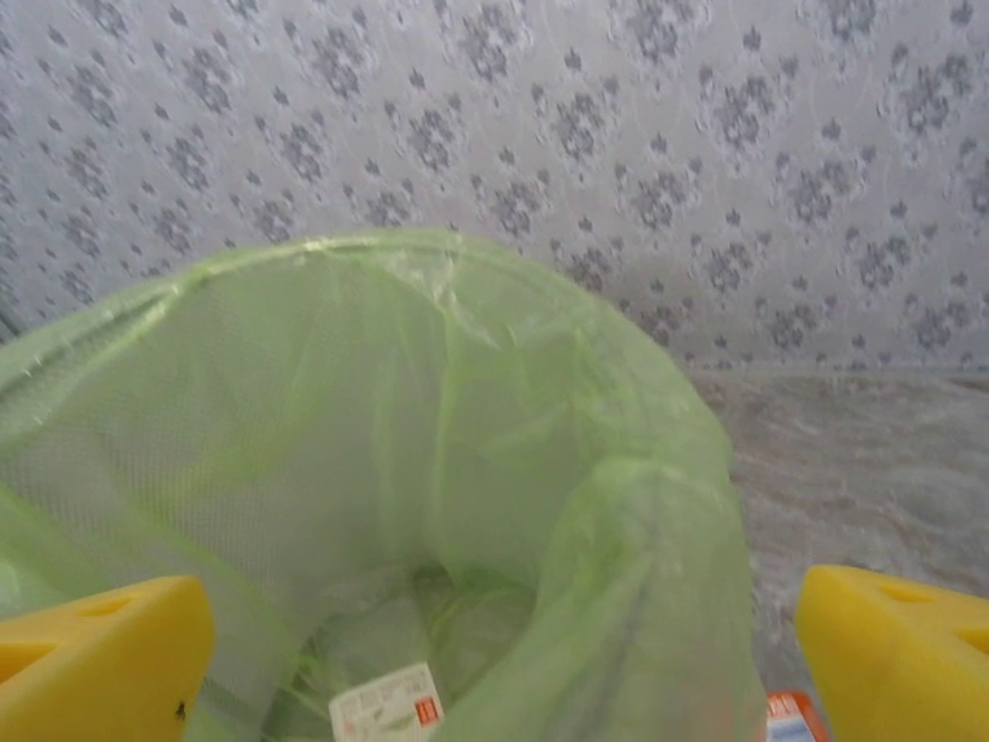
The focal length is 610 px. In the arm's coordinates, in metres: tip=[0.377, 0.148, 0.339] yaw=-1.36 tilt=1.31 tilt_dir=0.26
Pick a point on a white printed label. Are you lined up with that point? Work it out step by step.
White printed label: pixel (384, 704)
Spot straight below the gripper: (541, 702)
Error right in the image ≈ -0.113 m
Error up in the image ≈ 0.087 m
Image right, in the arm's axes = (cos(yaw), sin(yaw)) = (cos(-1.36), sin(-1.36)) = (0.209, -0.978)
Image up, in the arm's axes = (-sin(yaw), cos(yaw)) = (0.978, 0.209)
Move = error right × image right + error up × image up = -0.113 × (0.209, -0.978) + 0.087 × (0.978, 0.209) = (0.061, 0.129) m
New position = tip + move = (0.377, 0.148) + (0.061, 0.129) = (0.438, 0.277) m
Length of the move = √(0.061² + 0.129²) = 0.143 m
Lined up (within 0.02 m)? 0.143 ≥ 0.02, so no
